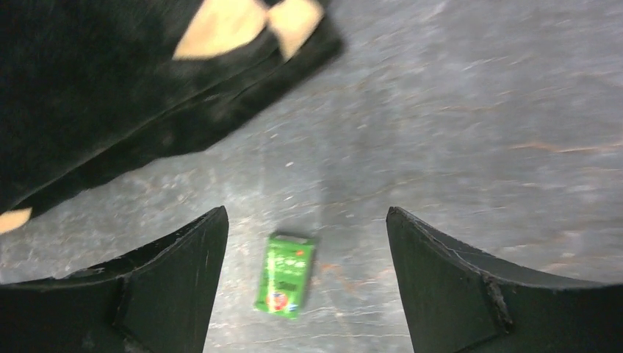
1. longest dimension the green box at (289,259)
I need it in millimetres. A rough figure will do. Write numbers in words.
sixty millimetres
